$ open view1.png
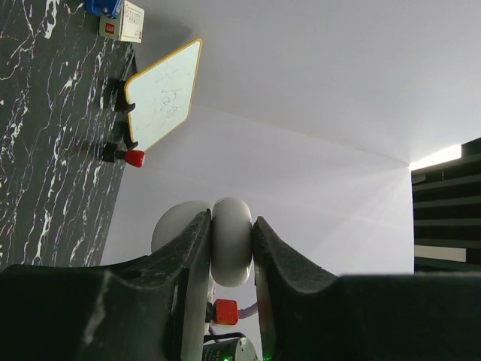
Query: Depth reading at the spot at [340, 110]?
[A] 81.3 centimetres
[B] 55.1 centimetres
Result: A
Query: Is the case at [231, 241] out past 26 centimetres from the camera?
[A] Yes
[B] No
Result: B
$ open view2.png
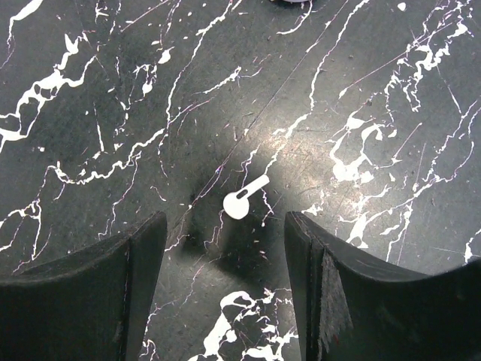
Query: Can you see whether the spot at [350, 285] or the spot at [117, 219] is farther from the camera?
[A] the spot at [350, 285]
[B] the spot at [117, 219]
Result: B
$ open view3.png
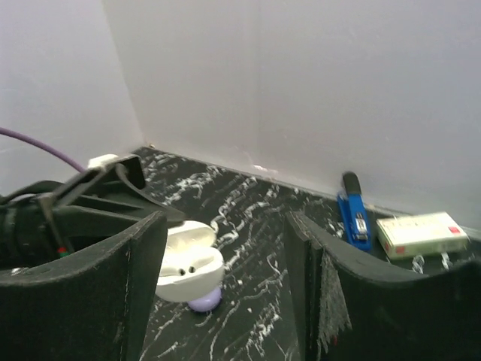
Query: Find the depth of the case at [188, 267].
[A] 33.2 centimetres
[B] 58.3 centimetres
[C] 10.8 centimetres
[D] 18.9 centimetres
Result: D
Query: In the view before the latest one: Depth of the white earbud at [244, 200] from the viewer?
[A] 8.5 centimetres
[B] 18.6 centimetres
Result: B
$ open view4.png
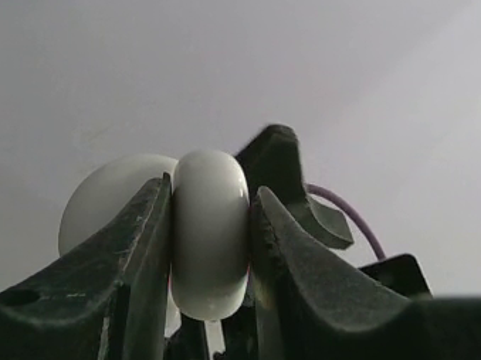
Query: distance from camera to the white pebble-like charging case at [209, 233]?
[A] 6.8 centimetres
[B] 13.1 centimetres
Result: B
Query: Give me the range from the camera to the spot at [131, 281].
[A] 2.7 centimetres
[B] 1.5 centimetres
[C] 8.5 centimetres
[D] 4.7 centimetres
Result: C
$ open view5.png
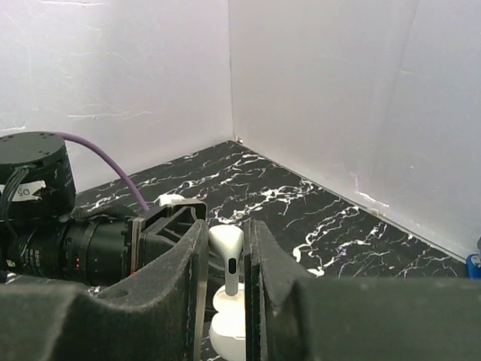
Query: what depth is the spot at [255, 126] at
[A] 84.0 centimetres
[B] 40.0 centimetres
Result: A
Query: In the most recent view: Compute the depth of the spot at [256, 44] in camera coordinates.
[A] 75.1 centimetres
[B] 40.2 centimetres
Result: A
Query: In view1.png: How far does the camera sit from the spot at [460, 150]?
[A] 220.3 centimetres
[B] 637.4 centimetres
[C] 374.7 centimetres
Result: A
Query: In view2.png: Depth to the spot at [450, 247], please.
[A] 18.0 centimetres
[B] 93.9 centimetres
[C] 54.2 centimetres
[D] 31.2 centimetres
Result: A
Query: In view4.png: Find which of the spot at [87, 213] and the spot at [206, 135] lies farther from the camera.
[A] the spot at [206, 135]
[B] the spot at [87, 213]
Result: A
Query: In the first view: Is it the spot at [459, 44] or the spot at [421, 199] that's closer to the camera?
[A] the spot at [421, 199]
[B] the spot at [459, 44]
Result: B
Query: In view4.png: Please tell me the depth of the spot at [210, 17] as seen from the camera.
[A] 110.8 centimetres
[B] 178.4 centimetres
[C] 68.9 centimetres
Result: C
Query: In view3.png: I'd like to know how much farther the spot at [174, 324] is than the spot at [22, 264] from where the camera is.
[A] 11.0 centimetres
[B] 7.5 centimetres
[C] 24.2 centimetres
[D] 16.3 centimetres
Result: D
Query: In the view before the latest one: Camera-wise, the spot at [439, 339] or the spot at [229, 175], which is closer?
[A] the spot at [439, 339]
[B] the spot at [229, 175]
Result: A
